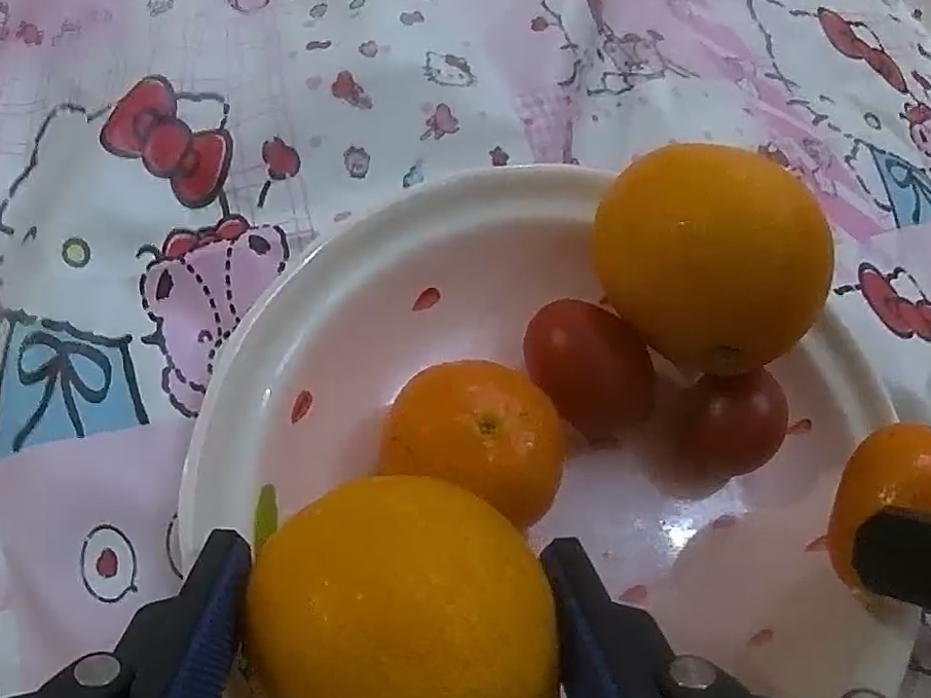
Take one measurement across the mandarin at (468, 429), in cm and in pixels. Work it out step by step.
True size ≈ 4.0 cm
Edges: (395, 400), (563, 467)
Size in the image = √((563 - 395)² + (467 - 400)²) = 181 px
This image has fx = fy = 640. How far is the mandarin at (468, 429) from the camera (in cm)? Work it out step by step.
Depth = focal length · true size / size in the image = 640 · 4.0 / 181 = 14.1 cm
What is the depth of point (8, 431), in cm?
14.9
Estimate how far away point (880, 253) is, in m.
0.179
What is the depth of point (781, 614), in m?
0.146
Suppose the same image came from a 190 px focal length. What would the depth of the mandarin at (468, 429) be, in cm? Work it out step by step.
Depth = focal length · true size / size in the image = 190 · 4.0 / 181 = 4.2 cm
